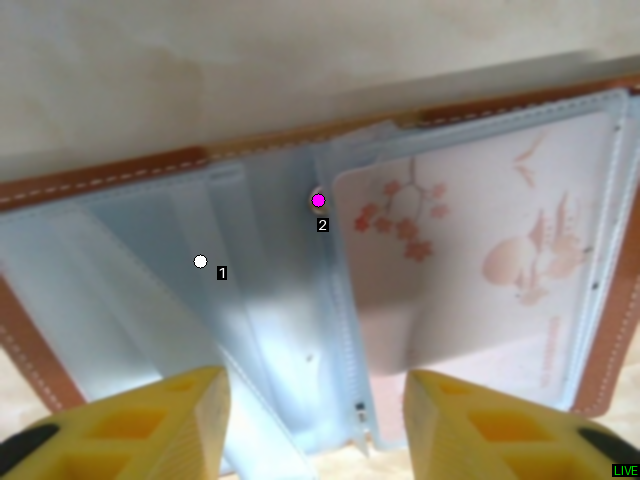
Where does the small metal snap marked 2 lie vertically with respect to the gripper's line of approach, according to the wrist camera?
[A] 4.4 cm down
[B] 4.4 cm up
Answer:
B
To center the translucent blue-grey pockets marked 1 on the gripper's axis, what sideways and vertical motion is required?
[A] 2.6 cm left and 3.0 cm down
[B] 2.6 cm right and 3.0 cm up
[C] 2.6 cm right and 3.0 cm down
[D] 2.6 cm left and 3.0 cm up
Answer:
D
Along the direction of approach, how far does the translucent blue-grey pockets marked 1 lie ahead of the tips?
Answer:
0.7 cm
